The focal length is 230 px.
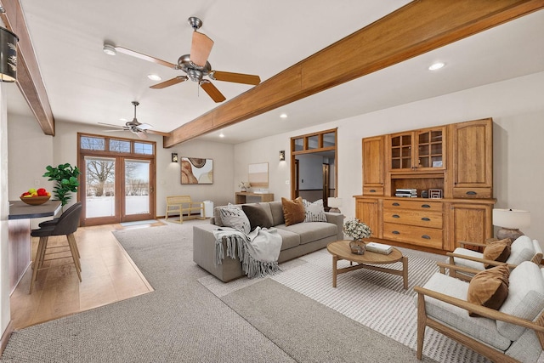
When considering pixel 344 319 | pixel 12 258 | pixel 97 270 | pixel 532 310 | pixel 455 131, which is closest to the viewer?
pixel 532 310

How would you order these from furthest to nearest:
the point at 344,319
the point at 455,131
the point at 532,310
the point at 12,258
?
the point at 455,131
the point at 12,258
the point at 344,319
the point at 532,310

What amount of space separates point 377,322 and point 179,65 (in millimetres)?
3070

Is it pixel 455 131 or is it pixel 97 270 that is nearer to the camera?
pixel 97 270

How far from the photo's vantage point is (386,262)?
2.42 meters

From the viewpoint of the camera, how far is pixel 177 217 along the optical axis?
7555 mm

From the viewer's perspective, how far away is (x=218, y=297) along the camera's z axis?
7.76ft

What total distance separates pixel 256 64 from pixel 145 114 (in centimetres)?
338

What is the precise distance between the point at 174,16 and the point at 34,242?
17.7 ft

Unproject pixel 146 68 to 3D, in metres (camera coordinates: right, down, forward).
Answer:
(-1.65, -1.49, 2.98)

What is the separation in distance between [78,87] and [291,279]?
4379 mm

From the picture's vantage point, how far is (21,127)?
5074mm

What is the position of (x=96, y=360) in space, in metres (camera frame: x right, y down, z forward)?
(-1.20, 1.23, 1.55)

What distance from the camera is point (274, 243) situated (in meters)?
3.07

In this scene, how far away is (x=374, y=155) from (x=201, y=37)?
3.93 m

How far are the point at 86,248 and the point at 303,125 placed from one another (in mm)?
5400

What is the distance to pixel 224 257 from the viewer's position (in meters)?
2.66

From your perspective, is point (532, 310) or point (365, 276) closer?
point (532, 310)

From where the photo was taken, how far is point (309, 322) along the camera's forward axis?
1961 millimetres

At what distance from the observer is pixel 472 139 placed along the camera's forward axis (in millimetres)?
3521

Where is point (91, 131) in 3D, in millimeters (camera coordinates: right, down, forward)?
(-4840, -1344, 6055)

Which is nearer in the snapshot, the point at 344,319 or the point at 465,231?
the point at 344,319

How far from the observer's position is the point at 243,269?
282 centimetres
